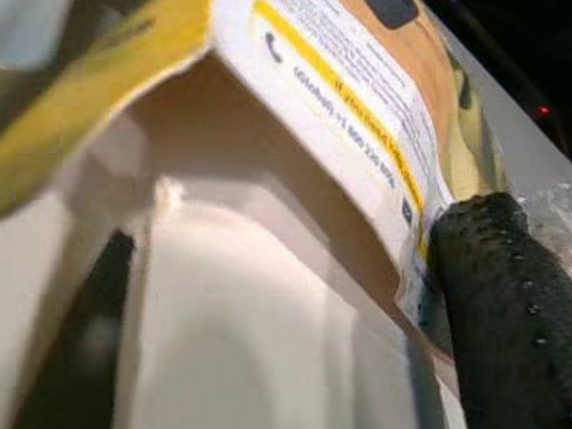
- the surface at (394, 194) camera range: 3.6 inches
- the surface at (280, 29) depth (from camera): 3.3 inches
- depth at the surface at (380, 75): 3.9 inches
